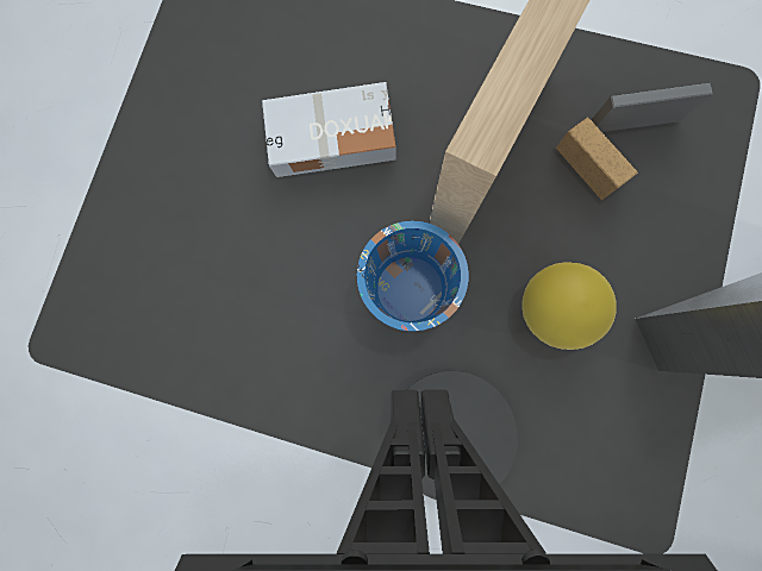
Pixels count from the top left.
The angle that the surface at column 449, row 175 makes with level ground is 90°.
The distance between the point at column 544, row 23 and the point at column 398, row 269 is 17.3 centimeters.
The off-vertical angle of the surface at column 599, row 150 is 90°.
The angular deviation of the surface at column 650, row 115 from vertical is 0°.
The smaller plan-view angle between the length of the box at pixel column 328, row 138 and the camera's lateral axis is 8°.
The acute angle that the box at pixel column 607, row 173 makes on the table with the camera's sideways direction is 53°.
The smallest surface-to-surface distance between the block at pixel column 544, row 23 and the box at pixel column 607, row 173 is 3.0 centimeters.
